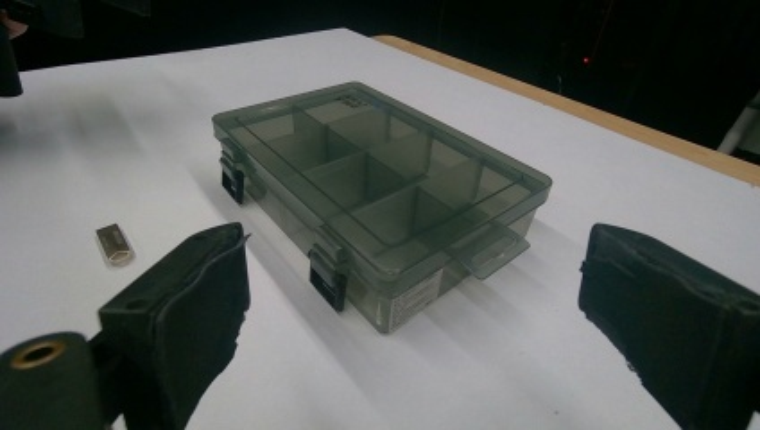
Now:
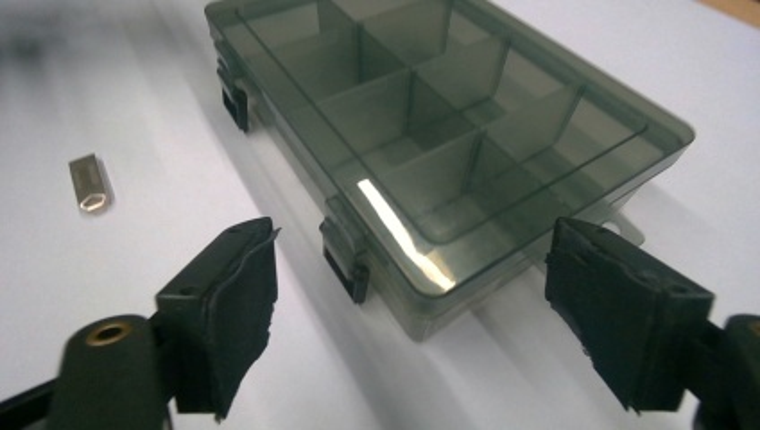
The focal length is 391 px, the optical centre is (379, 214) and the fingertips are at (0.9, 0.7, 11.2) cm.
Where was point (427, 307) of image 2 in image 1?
[390, 287]
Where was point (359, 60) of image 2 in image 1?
[326, 149]
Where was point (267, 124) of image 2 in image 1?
[258, 198]
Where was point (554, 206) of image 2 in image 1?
[465, 224]
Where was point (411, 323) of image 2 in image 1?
[379, 309]
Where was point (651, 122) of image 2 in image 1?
[524, 175]
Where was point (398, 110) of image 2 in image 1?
[359, 180]
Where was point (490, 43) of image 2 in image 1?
[419, 136]
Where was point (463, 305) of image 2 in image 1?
[415, 300]
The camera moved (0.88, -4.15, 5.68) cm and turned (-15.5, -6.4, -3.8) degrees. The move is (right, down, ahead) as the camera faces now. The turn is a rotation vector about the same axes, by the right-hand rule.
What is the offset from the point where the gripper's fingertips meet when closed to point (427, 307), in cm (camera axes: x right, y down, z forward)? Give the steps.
Match in image 1: (390, 287)
Lens distortion: small
With the camera's turn undone = (390, 287) rotated by (15.5, 6.4, 3.8) degrees = (432, 182)
Shift in y = 182 - 307 = -125 px
Pixels from centre = 182 - 214 = -32 px
Depth = (focal length × move down - pixels from centre × move ahead) / shift = (391 × (-4.15) - (-32) × 5.68) / (-125) = (-1622.65 - (-181.76)) / (-125) = -1440.89 / (-125) = 11.5 cm
Right of the camera = (x - centre x) × depth / focal length = (427 - 379) × 11.5 / 391 = 1.4 cm
Down from the camera = (y - centre y) × depth / focal length = (307 - 214) × 11.5 / 391 = 2.7 cm
Offset = (right, down, depth) - fingertips = (1.4, 2.7, 11.5) - (0.9, 0.7, 11.2) = (0.5, 2.0, 0.3) cm
Between the fingers? no
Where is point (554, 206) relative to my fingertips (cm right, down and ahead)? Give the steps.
Match in image 1: (465, 224)
Lens distortion: small
With the camera's turn undone = (465, 224) rotated by (15.5, 6.4, 3.8) degrees = (518, 122)
Shift in y = 122 - 206 = -84 px
Pixels from centre = 122 - 214 = -92 px
Depth = (focal length × move down - pixels from centre × move ahead) / shift = (391 × (-4.15) - (-92) × 5.68) / (-84) = (-1622.65 - (-522.56)) / (-84) = -1100.09 / (-84) = 13.1 cm
Right of the camera = (x - centre x) × depth / focal length = (554 - 379) × 13.1 / 391 = 5.9 cm
Down from the camera = (y - centre y) × depth / focal length = (206 - 214) × 13.1 / 391 = -0.3 cm
Offset = (right, down, depth) - fingertips = (5.9, -0.3, 13.1) - (0.9, 0.7, 11.2) = (5.0, -1.0, 1.9) cm
Between the fingers? no
